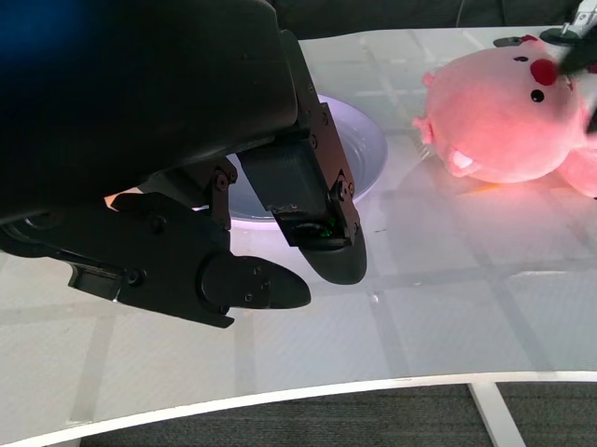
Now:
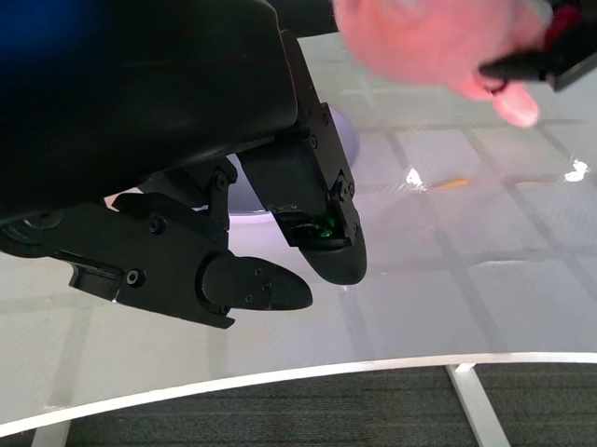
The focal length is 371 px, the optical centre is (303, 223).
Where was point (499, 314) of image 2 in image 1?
[541, 328]
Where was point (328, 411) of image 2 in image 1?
[343, 417]
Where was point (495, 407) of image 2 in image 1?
[515, 417]
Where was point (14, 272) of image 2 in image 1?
[35, 279]
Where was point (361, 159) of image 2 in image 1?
[388, 163]
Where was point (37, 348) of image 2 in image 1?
[59, 359]
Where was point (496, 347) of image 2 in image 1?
[540, 365]
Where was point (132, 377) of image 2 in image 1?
[157, 392]
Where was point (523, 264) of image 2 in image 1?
[564, 275]
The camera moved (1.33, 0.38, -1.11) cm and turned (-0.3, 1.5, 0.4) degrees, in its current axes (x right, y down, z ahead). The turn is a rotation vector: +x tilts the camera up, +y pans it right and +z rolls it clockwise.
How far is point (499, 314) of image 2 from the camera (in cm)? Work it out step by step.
In image 1: (541, 328)
Lens distortion: small
Corrected for the turn = (541, 328) rotated by (0.3, -1.5, -0.4) degrees = (528, 323)
Parallax in x = 528 - 499 = 29 px
Pixels from centre = 528 - 303 = 225 px
Depth = (focal length × move right - pixels from centre × move ahead) / parallax = (371 × 1.33 - 225 × (-1.11)) / 29 = (493.43 - (-249.75)) / 29 = 743.18 / 29 = 25.6 cm
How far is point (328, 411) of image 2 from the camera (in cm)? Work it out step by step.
In image 1: (343, 417)
Lens distortion: small
Corrected for the turn = (343, 417) rotated by (0.3, -1.5, -0.4) degrees = (334, 414)
Parallax in x = 334 - 328 = 6 px, too small to triangulate
Depth ≈ 85.4 cm
